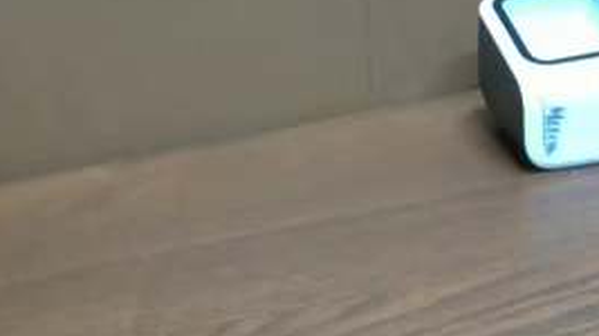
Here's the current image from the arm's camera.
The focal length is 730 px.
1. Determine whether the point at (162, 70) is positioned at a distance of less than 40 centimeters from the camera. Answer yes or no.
No
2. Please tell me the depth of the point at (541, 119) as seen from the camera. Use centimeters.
The depth is 49.6 centimeters.
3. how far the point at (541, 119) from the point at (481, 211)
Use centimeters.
Straight line: 7.2 centimeters.
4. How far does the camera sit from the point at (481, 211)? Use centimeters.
Looks like 47.5 centimeters.
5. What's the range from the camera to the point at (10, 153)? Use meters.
Roughly 0.607 meters from the viewpoint.
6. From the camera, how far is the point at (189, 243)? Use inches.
The point at (189, 243) sits about 18.8 inches away.
